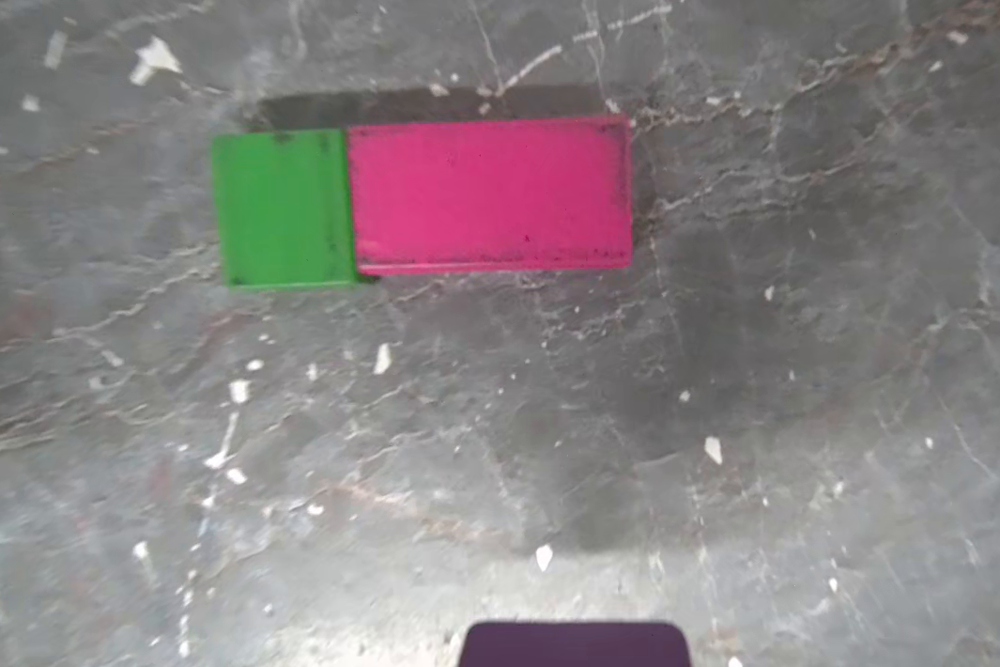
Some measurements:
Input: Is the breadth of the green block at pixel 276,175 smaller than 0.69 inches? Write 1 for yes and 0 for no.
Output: 0
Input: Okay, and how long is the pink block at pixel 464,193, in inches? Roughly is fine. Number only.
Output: 2
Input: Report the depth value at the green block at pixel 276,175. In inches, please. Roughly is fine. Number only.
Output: 5
